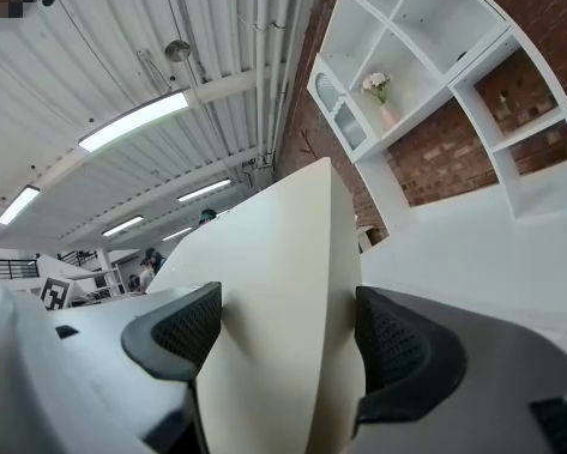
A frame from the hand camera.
Question: depth of the panel @ <273, 306>
Answer: 0.3 ft

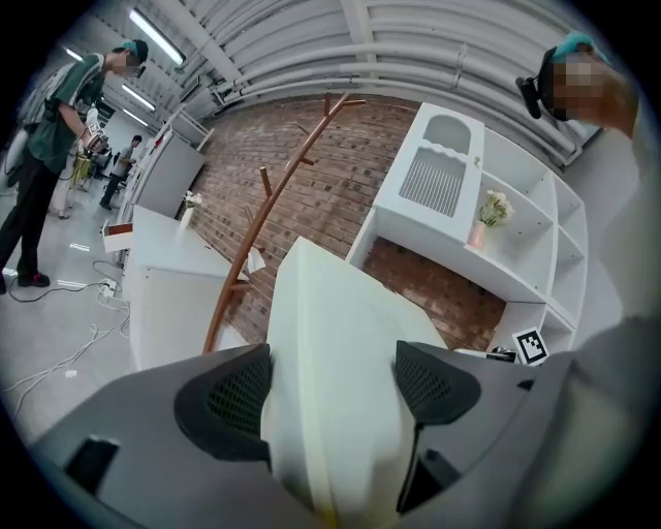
Question: depth of pixel <392, 126>
Answer: 2.8 ft

